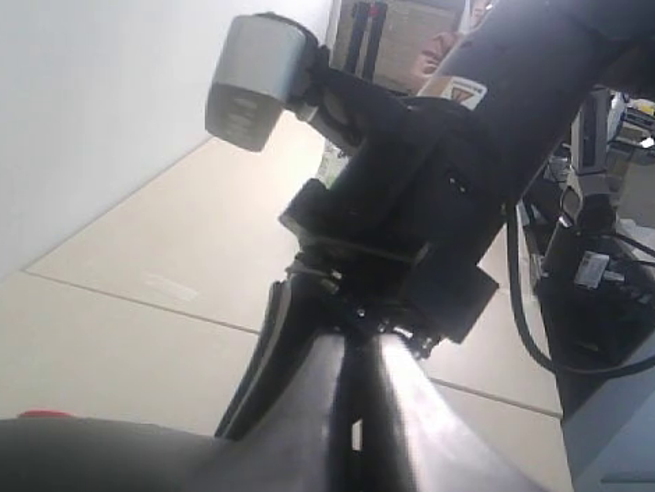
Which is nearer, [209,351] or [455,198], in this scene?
[455,198]

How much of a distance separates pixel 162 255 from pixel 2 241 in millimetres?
216

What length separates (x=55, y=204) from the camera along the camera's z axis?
0.88 metres

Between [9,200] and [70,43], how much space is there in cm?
19.2

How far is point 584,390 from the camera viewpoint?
1287 mm

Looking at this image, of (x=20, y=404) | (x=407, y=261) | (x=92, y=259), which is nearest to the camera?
(x=407, y=261)

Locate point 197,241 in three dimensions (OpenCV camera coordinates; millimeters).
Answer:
(-190, -6, 1013)

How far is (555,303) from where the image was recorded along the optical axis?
1130 mm

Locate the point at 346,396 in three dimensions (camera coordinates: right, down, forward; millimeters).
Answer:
(3, 21, 97)

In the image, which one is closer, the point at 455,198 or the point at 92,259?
the point at 455,198

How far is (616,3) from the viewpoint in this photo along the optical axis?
1.054ft

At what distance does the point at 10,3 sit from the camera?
68.7cm

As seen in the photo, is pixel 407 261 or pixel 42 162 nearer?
pixel 407 261

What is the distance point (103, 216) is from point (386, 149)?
32.28 inches

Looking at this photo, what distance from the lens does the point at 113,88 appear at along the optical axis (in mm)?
938

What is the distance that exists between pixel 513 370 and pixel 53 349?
1.778 feet

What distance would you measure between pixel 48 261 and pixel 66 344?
0.610 feet

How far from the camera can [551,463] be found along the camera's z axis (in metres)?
0.72

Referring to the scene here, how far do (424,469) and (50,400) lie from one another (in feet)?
2.24

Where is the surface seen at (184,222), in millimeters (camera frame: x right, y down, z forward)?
(-218, -36, 1061)

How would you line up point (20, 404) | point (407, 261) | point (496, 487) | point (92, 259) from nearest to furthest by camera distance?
point (496, 487) < point (407, 261) < point (20, 404) < point (92, 259)

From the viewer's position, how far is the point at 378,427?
9.6 centimetres

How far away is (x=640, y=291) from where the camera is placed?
1161 mm
